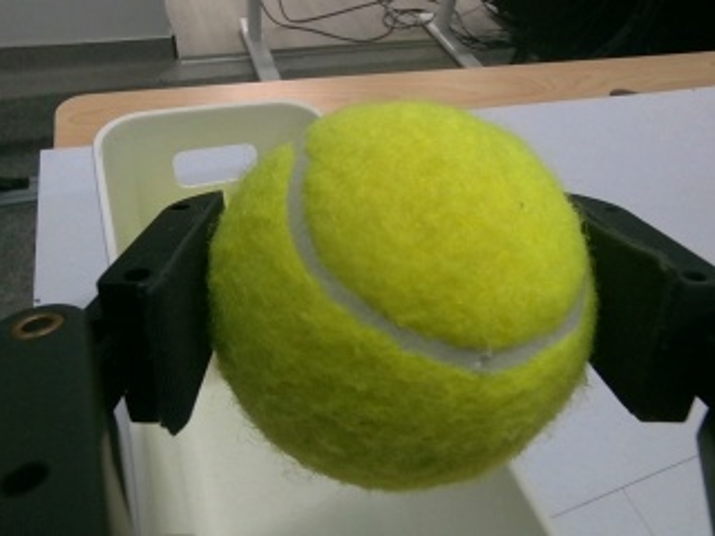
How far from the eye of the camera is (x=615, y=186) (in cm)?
37.9

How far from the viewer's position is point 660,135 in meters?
0.44

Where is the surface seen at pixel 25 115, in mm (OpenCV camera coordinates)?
(-944, -436, 1369)

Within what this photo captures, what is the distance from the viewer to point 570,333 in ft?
0.21

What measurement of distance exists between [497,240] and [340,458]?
3.4cm

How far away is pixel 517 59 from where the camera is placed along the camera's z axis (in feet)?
6.35

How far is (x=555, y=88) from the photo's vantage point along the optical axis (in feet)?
1.69

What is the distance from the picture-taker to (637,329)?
0.08 meters

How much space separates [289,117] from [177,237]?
0.16 m

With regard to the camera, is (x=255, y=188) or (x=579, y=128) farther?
(x=579, y=128)

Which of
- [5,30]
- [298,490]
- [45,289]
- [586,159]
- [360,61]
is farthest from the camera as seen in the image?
[360,61]

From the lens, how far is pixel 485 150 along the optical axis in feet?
0.21

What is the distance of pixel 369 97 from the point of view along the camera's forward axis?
1.493ft

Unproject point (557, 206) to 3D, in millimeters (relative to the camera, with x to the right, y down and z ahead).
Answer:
(27, -8, 64)

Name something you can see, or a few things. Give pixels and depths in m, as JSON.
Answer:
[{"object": "bin", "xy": [159, 146], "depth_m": 0.223}, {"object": "ball", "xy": [398, 293], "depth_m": 0.055}]

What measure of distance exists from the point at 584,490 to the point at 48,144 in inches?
58.98

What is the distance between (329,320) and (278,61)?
1.86 m

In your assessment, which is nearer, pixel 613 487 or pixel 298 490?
pixel 298 490
